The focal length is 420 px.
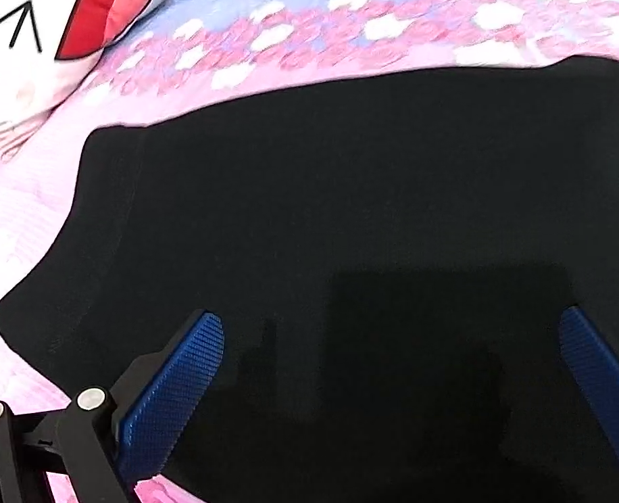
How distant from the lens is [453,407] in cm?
14.0

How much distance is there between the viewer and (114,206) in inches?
10.20

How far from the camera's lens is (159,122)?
305 mm

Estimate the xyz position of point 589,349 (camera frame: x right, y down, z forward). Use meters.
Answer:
(0.070, 0.028, 0.088)

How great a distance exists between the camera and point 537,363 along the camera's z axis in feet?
0.443

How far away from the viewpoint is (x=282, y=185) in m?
0.221

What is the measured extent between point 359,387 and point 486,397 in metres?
0.048

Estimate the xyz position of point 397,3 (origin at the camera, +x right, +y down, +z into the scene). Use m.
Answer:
(0.068, -0.209, 0.301)

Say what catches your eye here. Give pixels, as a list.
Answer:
- white cartoon-face pillow (32, 5)

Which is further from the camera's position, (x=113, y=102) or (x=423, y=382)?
(x=113, y=102)

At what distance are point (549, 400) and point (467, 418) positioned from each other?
3.1cm

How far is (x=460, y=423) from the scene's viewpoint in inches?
5.32

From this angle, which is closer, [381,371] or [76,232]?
[381,371]

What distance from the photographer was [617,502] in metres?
0.096

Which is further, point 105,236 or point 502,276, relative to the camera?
point 105,236

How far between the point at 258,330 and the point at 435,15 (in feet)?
0.864

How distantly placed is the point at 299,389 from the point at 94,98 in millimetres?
393

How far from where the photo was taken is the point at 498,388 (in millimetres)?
137
